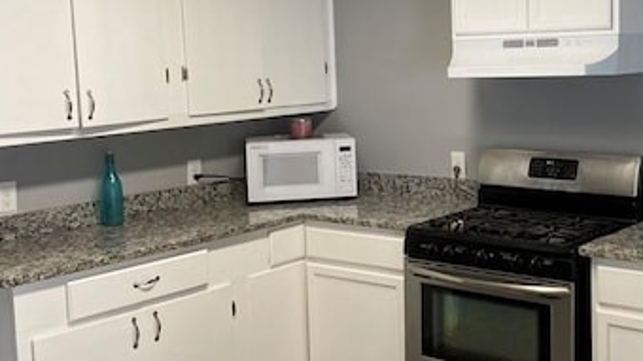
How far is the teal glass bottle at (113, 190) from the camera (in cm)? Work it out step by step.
Opposite edges: (111, 153), (111, 227)
True size ~ 29.8 cm
Size in the image = 227 - 153 = 74 px
Focal length ~ 900 px
Distance = focal length * true size / size in the image = 900 * 29.8 / 74 = 362.4 cm
